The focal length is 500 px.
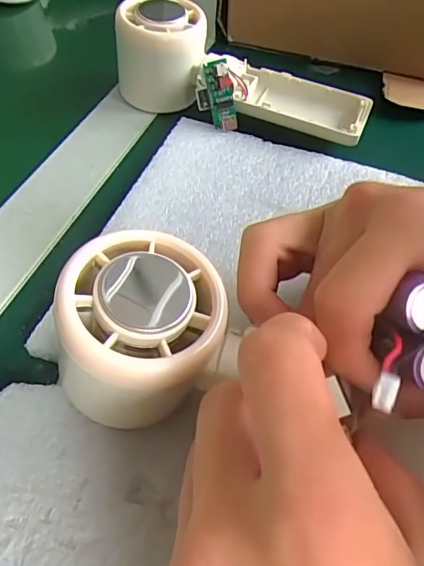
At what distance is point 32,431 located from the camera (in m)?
0.183

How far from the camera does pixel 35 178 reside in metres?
0.280

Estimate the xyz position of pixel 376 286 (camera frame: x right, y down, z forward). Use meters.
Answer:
(0.049, 0.001, 0.151)

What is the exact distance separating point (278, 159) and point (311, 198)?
0.036 metres

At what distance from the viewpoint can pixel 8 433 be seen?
0.182 m

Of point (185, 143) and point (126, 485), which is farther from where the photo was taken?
point (185, 143)

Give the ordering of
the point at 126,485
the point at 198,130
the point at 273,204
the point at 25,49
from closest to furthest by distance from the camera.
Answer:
the point at 126,485 → the point at 273,204 → the point at 198,130 → the point at 25,49

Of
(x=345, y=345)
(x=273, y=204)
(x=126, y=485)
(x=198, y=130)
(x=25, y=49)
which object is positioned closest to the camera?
(x=345, y=345)

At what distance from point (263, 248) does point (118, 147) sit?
6.32 inches

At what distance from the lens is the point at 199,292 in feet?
0.554

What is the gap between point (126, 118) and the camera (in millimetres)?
325

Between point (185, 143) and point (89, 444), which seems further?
point (185, 143)

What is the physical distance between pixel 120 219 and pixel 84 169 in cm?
5.6

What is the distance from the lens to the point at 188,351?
153mm

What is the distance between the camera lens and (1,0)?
1.377ft

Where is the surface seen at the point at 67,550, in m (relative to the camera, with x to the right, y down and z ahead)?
(-0.047, 0.088, 0.164)

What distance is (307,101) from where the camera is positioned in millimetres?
320

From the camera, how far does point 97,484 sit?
0.580 ft

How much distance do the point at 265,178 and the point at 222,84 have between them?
62mm

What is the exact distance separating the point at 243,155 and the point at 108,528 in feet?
0.674

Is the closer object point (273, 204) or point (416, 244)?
point (416, 244)

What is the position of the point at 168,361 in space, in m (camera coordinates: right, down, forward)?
(-0.013, 0.024, 0.151)

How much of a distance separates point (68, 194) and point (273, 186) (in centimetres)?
11.5
